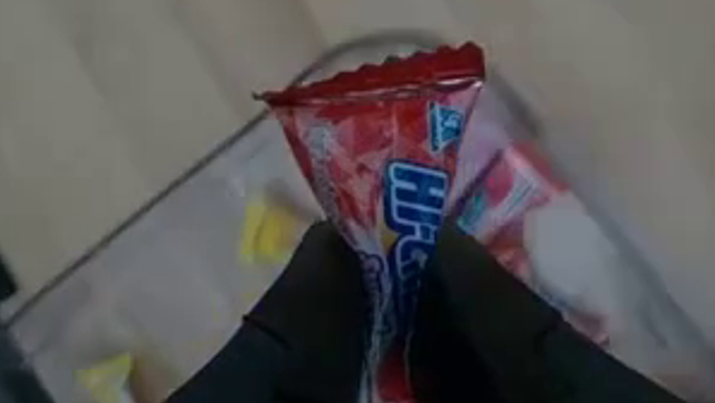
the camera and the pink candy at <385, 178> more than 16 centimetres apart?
No
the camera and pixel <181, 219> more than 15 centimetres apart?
Yes
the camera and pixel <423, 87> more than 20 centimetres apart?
No
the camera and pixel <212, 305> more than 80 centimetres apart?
No
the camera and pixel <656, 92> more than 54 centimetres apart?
No
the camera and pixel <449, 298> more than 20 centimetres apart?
No
